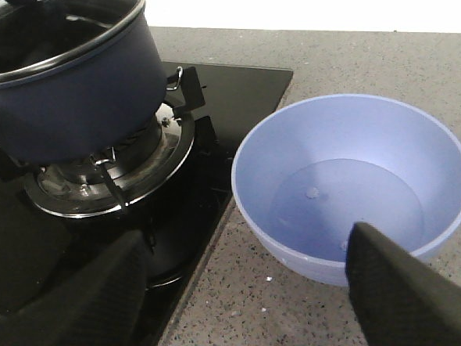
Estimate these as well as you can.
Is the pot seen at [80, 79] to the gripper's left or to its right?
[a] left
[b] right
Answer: a
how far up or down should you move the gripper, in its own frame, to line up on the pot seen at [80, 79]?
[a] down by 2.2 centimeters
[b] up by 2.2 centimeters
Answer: b
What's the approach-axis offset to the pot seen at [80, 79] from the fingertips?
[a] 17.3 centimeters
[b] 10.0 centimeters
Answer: a
